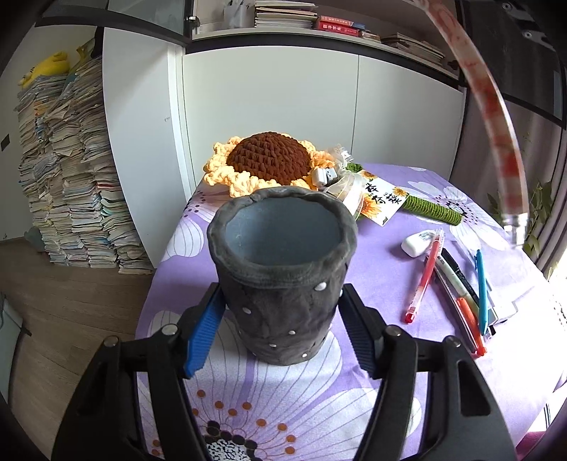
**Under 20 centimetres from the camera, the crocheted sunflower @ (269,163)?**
no

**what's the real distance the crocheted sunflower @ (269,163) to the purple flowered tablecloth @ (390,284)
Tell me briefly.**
I'd say 20.9 centimetres.

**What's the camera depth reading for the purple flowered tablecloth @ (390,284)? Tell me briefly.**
Looks like 19.1 centimetres.

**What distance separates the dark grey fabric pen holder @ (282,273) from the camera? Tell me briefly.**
The dark grey fabric pen holder @ (282,273) sits about 7.4 centimetres away.

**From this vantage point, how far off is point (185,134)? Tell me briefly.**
I'd estimate 56.0 centimetres.

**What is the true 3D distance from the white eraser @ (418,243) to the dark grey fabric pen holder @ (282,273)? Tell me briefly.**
My estimate is 20.7 centimetres.

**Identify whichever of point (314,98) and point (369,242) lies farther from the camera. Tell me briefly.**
It would be point (314,98).

